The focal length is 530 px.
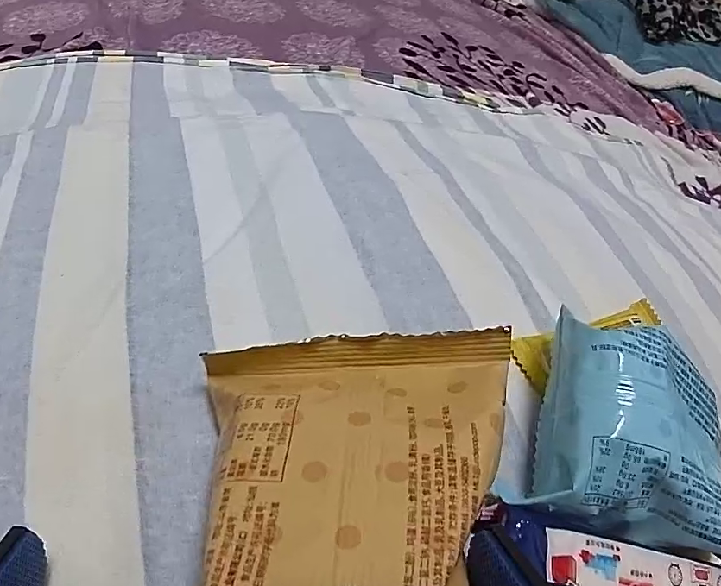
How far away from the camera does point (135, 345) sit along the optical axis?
0.15 m

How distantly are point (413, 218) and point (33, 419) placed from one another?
17.2cm

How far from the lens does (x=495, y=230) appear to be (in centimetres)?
24.9

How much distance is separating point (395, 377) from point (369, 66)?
470 mm

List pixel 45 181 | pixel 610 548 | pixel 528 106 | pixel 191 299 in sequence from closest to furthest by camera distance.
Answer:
pixel 610 548 → pixel 191 299 → pixel 45 181 → pixel 528 106

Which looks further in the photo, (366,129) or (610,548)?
(366,129)

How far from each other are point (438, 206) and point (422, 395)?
14.1 centimetres

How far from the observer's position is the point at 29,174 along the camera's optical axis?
202mm

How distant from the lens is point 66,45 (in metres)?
0.41

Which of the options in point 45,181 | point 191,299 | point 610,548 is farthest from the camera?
point 45,181

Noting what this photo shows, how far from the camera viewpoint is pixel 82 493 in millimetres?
114

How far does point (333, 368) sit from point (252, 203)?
0.10m

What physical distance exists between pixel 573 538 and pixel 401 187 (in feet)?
0.57

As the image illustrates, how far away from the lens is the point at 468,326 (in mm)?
195

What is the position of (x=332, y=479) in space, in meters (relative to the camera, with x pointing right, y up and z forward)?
(-0.005, -0.038, 0.104)

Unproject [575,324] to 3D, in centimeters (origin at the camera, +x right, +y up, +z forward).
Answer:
(6.9, -0.8, 16.0)

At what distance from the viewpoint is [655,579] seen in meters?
0.12

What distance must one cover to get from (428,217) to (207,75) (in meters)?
0.28

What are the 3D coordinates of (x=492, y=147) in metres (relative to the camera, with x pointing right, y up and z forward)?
(0.088, 0.096, 0.334)

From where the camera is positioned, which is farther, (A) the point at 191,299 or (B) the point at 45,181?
(B) the point at 45,181

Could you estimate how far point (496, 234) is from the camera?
0.25 metres

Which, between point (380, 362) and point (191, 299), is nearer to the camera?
point (380, 362)

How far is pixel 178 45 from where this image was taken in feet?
1.49
